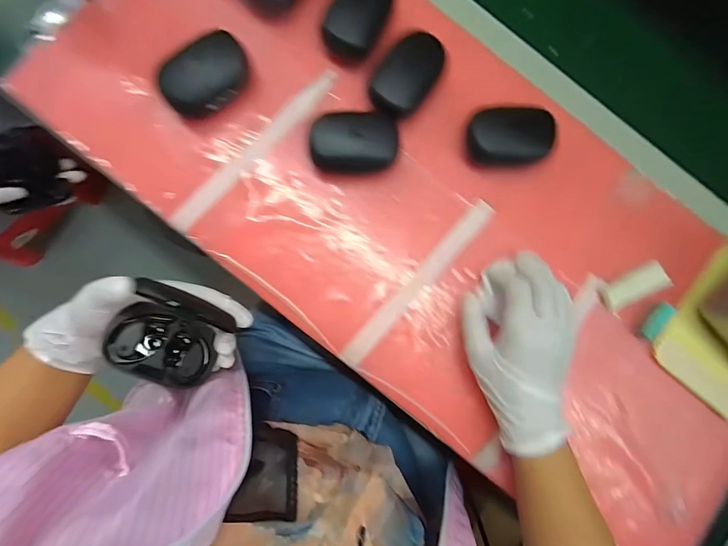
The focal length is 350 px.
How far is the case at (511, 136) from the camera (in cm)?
33.5
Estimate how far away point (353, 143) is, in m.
0.31
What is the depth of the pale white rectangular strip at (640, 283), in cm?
34.3
